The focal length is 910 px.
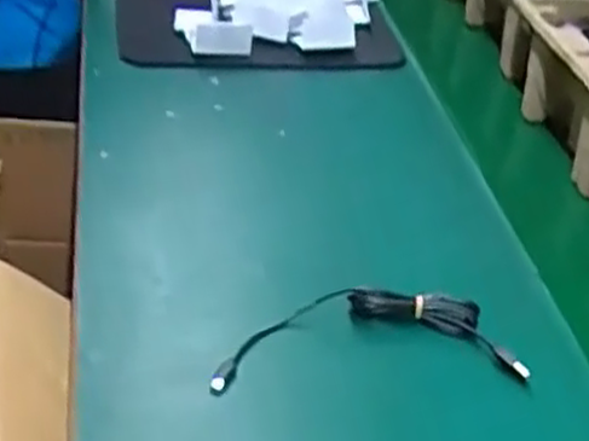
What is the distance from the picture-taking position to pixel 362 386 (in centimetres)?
60.8

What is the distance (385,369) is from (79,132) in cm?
59.3

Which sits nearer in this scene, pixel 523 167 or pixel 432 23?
pixel 523 167

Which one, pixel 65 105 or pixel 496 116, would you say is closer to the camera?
pixel 496 116

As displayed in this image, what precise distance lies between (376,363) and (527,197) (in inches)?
14.62

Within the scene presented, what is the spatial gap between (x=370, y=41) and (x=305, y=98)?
91 millimetres

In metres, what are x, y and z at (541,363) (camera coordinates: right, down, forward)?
(0.172, 0.099, 0.617)

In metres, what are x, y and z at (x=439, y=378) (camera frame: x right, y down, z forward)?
(0.100, 0.110, 0.619)

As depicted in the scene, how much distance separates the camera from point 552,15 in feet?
2.954

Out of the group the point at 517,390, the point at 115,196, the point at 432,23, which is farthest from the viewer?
the point at 115,196

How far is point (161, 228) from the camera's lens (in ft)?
3.934

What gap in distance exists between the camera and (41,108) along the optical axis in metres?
1.130

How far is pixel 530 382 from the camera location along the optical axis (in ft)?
1.988

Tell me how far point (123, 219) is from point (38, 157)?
0.540ft

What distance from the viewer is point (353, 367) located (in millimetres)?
614

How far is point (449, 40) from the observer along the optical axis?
3.462ft

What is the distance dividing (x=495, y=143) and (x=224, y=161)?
0.329 meters

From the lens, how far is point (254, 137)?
105.9 cm

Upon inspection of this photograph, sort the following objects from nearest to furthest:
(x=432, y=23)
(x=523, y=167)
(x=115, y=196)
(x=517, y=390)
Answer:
(x=517, y=390), (x=523, y=167), (x=432, y=23), (x=115, y=196)

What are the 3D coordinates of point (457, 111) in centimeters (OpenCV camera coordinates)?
(18.9, -12.6, 104.2)

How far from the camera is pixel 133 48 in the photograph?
0.922 meters

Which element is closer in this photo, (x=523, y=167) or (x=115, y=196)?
(x=523, y=167)

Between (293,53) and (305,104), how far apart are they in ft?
0.187
